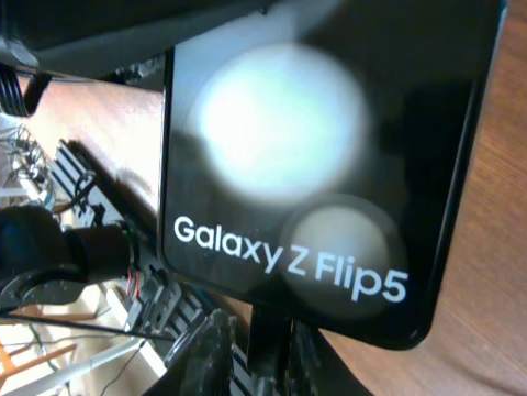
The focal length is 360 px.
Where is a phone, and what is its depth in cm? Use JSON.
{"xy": [325, 91], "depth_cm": 7.2}
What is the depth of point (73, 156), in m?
0.477
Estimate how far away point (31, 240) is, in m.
0.304
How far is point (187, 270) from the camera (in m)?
0.094
